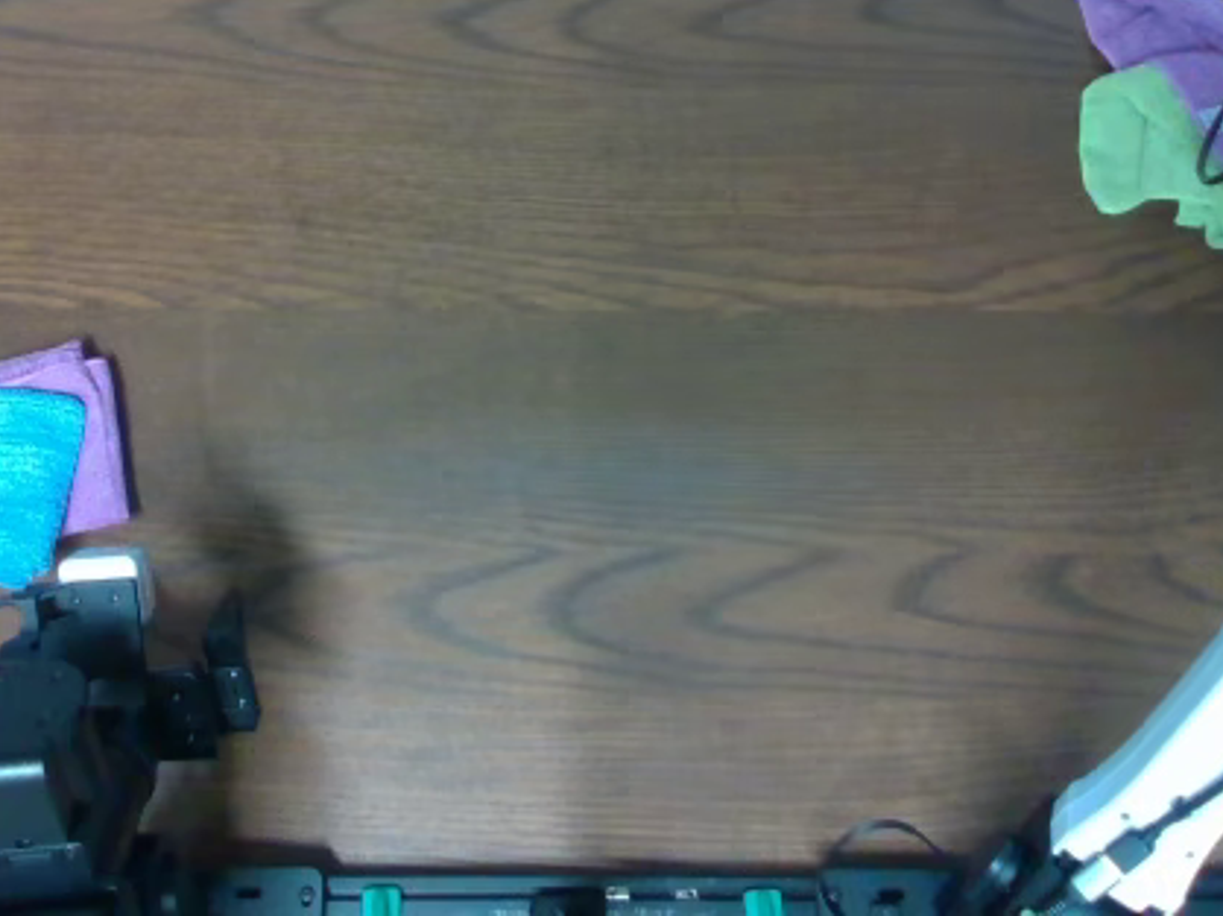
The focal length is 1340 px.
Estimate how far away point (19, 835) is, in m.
0.596
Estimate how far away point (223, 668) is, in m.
0.742
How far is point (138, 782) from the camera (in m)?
0.682
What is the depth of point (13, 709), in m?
0.604
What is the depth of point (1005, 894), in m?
0.705
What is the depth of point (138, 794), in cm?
68.1
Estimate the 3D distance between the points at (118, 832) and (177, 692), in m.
0.086
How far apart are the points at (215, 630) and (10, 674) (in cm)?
13.4
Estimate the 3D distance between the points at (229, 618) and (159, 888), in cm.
14.5
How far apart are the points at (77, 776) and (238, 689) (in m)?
0.140
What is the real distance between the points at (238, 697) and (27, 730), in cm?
16.8
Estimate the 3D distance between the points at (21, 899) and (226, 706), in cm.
15.9
